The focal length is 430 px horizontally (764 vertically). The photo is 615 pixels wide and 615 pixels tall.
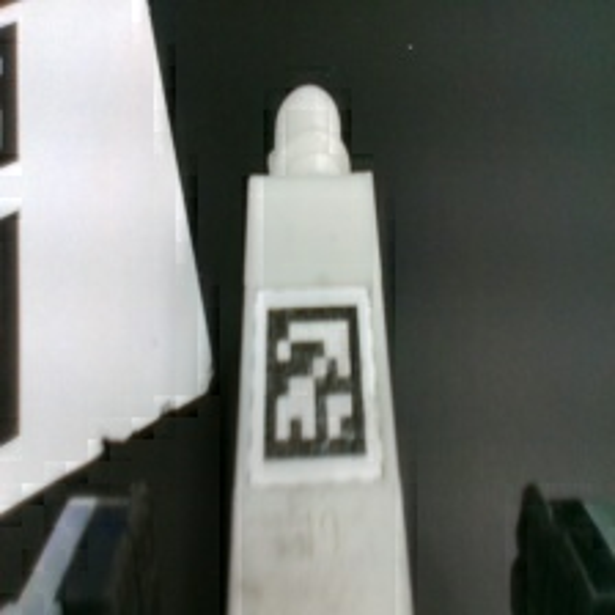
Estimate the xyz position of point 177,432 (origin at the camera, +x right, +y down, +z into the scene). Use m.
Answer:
(-0.036, 0.019, 0.115)

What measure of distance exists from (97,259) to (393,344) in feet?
0.300

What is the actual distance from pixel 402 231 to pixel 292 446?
0.073 metres

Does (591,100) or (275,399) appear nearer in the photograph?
(275,399)

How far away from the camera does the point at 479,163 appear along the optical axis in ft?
0.496

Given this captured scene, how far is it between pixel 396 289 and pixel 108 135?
0.341 feet

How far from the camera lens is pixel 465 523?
10.8 centimetres

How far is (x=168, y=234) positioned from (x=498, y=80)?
0.125m

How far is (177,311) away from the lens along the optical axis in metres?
0.128

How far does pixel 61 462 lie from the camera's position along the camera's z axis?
4.39 inches

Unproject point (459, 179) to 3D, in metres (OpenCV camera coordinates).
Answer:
(0.051, -0.024, 0.148)

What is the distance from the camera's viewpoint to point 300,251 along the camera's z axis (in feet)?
0.321

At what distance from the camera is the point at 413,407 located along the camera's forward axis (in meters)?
0.119

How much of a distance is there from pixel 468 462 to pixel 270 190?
2.54 inches

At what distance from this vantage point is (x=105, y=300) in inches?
5.07

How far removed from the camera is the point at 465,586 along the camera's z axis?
0.337ft

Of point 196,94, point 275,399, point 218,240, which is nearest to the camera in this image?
point 275,399

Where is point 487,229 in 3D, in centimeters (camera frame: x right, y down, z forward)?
(5.7, -1.3, 14.1)

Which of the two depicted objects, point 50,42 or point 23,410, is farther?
point 50,42

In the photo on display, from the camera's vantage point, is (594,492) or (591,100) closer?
(594,492)

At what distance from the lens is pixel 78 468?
111 millimetres

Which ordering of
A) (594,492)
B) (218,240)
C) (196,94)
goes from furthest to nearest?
(196,94), (218,240), (594,492)

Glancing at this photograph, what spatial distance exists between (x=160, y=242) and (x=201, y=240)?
13 millimetres
